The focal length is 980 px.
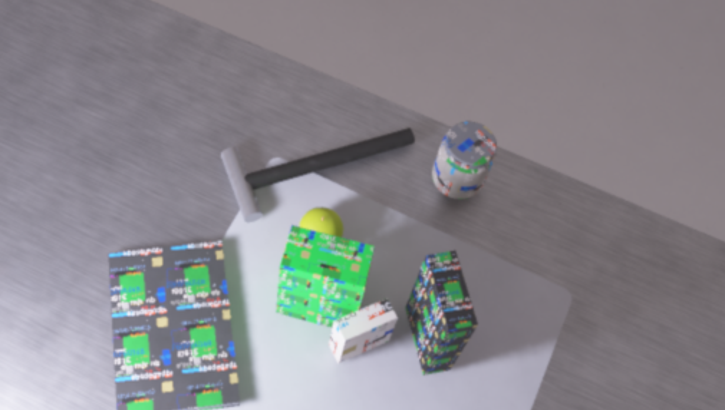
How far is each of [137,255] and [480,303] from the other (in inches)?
18.43

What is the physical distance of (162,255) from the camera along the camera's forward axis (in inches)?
51.37

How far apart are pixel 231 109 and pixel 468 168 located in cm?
36.7

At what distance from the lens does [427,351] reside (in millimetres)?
1248

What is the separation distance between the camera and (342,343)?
4.005 ft

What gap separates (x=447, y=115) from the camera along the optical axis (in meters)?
2.346

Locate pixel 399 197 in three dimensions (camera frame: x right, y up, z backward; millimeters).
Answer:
(53, 12, -1405)

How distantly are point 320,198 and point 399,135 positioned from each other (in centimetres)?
14.9

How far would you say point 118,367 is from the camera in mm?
1231

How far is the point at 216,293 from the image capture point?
128.9cm

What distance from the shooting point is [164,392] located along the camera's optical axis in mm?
1224

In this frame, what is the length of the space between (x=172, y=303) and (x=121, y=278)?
7.8cm

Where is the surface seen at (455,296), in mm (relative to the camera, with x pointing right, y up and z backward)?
(108, -106, -1153)

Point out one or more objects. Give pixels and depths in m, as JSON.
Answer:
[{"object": "jar", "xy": [464, 159], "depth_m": 1.325}, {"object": "hammer", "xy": [302, 167], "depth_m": 1.383}, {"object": "box", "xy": [440, 313], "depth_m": 1.154}]

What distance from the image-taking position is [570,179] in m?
1.448
